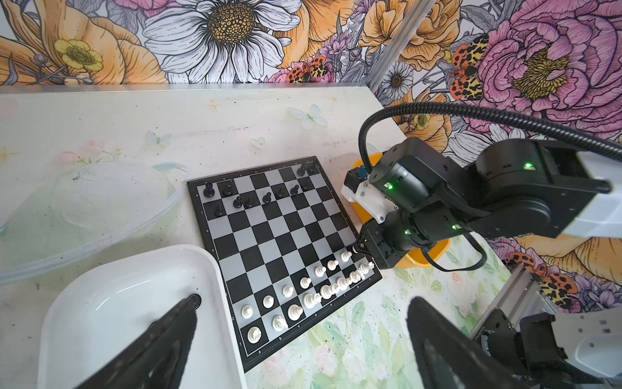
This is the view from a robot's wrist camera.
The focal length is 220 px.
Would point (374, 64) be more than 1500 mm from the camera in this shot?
No
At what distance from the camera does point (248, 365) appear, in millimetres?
291 mm from the camera.
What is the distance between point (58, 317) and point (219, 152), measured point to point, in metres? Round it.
Best guess: 0.31 m.
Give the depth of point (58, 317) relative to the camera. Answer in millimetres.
Looks like 223 mm.
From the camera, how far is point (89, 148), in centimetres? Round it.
Roughly 37 cm.
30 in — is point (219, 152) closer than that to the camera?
Yes
